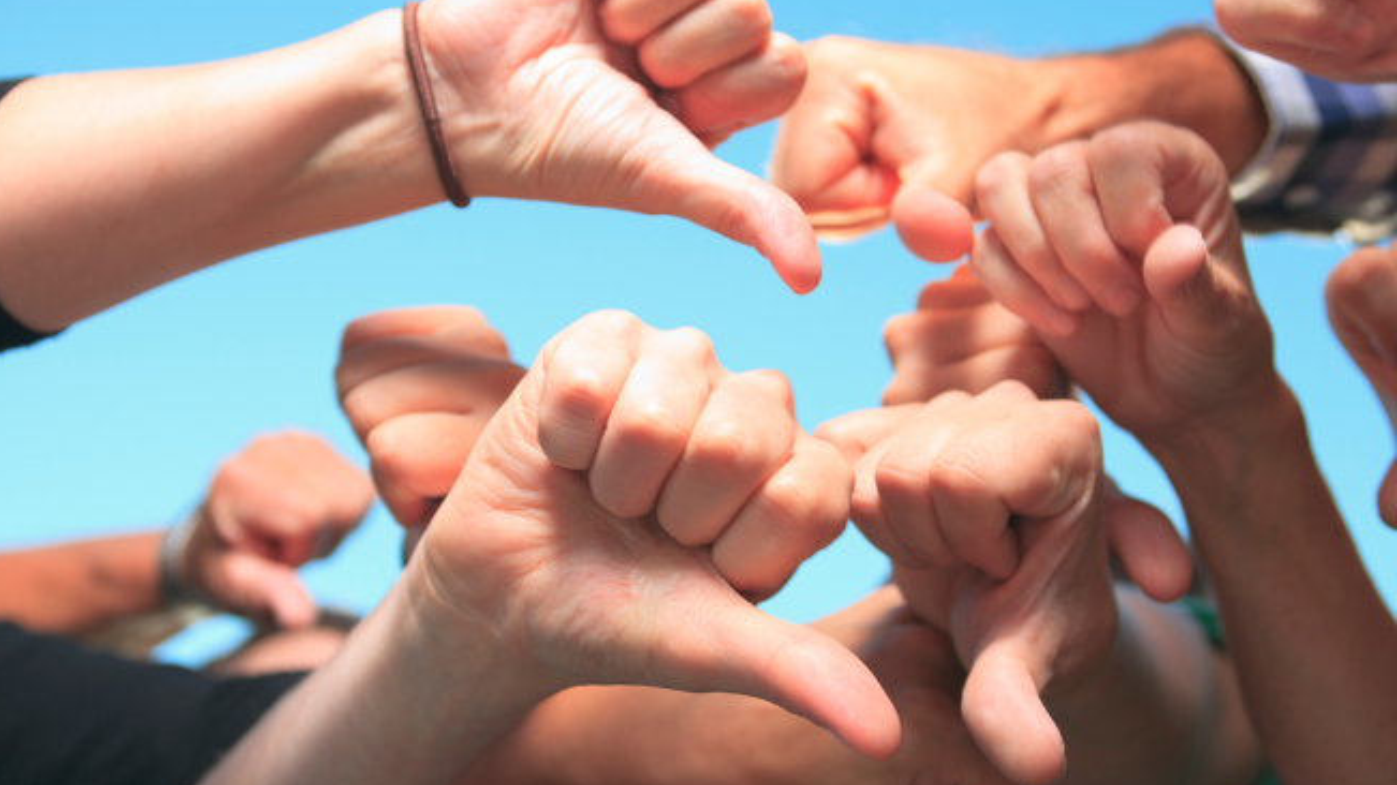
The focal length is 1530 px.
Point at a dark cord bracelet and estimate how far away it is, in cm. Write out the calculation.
Location: (430, 108)
Edge pixels: (406, 3), (456, 204)
Span in the image = sqrt((456 - 406)^2 + (204 - 3)^2) = 207 px
Physical span: about 6.3 cm
Distance from the camera = focal length * physical span / span in the image = 1530 * 6.3 / 207 = 46.6 cm
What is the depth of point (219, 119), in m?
0.442
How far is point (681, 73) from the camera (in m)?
0.455
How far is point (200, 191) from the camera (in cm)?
44.4
